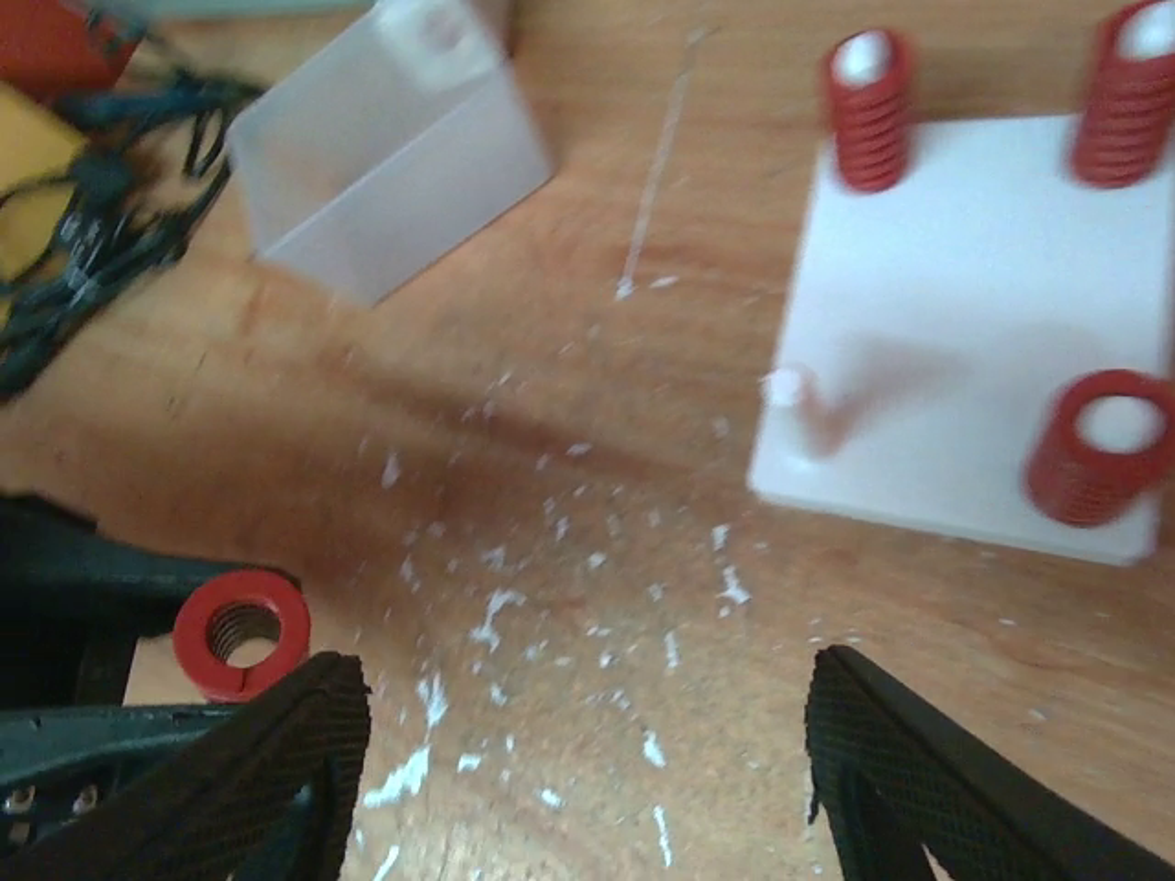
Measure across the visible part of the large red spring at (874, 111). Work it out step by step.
Physical span ≈ 2.8 cm
Opposite edges: (828, 111), (909, 111)
Span in pixels = 909 - 828 = 81 px
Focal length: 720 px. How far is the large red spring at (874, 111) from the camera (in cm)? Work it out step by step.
Distance = focal length × physical span / span in pixels = 720 × 2.8 / 81 = 24.9 cm
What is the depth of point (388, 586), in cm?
32.9
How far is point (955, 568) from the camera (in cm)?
23.8
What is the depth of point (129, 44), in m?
0.649
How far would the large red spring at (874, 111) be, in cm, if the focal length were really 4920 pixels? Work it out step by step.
Distance = focal length × physical span / span in pixels = 4920 × 2.8 / 81 = 170.1 cm
